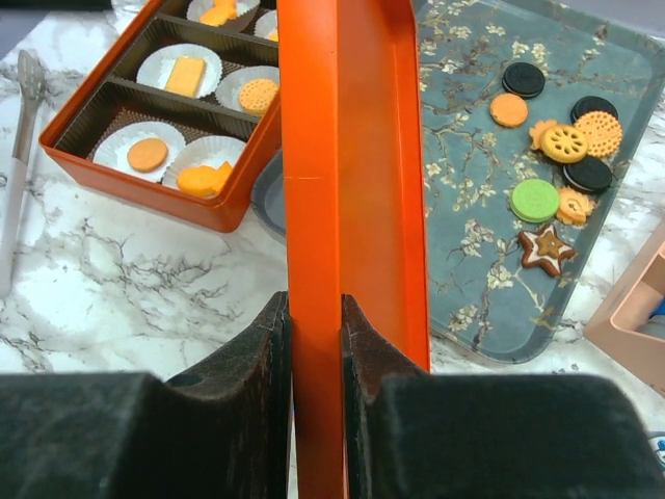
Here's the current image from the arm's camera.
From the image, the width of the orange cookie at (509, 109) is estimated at 4 cm.
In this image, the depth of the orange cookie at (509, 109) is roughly 44 cm.
